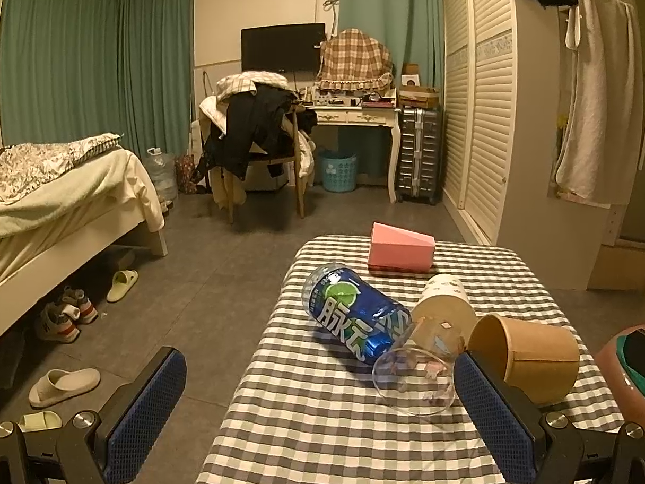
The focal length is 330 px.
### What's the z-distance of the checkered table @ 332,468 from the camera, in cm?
About 21 centimetres

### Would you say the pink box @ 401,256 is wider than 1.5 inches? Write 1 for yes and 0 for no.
1

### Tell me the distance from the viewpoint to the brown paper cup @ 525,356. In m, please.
About 0.20 metres

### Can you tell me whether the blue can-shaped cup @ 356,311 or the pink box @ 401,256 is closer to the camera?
The blue can-shaped cup

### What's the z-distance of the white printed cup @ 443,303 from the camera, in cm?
About 29 centimetres

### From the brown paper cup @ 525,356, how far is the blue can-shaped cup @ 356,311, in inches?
About 6 inches

